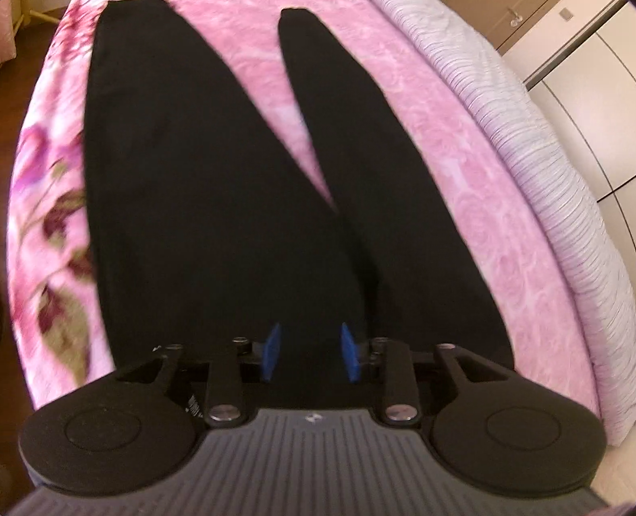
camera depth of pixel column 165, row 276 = 20.6 cm
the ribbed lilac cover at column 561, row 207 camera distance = 57.1 cm
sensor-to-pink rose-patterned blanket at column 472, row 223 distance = 45.7 cm
